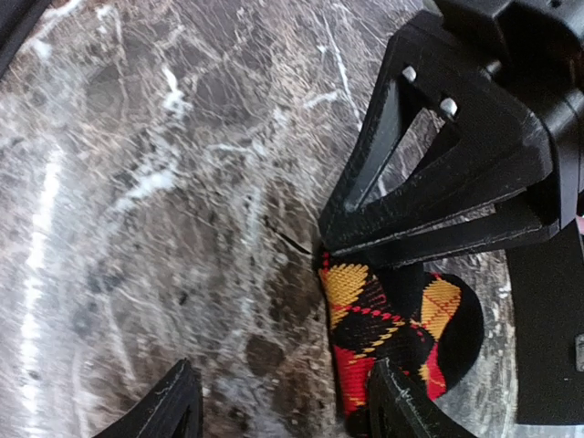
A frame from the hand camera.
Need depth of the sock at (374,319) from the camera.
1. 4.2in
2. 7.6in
1.
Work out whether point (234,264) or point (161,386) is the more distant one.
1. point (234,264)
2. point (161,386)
1.
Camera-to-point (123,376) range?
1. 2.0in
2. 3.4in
2.
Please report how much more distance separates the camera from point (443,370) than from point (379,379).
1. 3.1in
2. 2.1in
2.
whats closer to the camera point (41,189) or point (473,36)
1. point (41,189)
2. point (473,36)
2.
